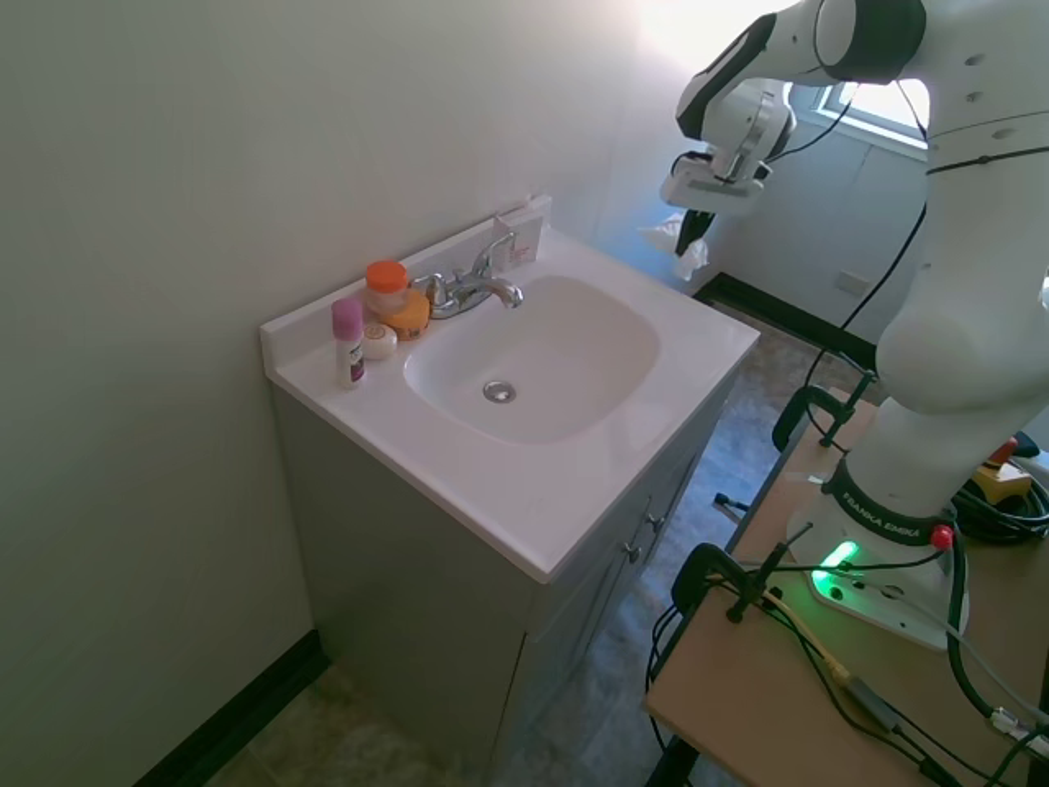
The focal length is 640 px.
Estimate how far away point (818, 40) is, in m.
0.756
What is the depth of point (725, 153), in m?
1.089
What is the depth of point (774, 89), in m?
0.990
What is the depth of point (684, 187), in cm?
112.6
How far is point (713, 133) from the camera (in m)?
0.989
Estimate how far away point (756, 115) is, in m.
0.967
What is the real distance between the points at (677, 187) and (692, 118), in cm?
15.7
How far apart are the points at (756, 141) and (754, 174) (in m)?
0.156
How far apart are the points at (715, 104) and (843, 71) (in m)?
0.200
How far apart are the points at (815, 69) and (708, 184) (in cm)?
35.2
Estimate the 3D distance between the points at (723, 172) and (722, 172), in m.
0.003
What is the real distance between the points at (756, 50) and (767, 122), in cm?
16.5
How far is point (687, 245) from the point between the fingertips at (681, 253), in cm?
2.6
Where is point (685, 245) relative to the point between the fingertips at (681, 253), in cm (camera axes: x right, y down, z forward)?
0.3, -1.0, -2.4
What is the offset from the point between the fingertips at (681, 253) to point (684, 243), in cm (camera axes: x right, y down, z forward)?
-0.1, -1.3, -2.8
